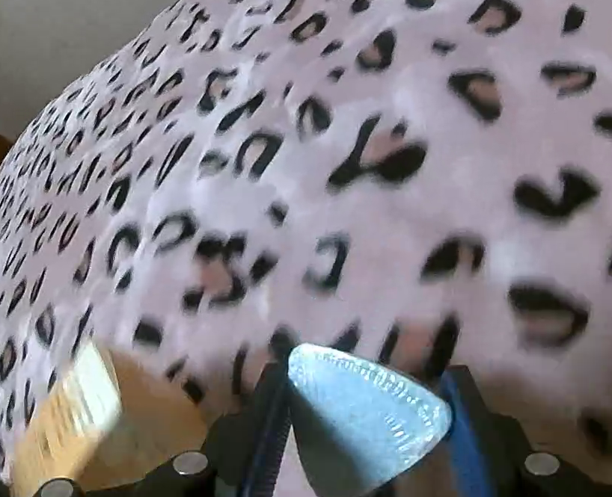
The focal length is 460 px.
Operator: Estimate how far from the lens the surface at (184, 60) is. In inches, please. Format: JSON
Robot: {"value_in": 15.5}
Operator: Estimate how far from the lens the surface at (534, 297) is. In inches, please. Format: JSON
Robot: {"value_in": 5.7}
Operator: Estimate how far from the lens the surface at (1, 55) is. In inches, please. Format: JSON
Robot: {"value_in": 49.4}
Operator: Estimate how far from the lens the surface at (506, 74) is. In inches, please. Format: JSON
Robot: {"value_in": 7.3}
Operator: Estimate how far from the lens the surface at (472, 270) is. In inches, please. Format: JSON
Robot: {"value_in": 6.4}
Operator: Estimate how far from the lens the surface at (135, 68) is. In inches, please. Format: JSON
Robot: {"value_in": 18.3}
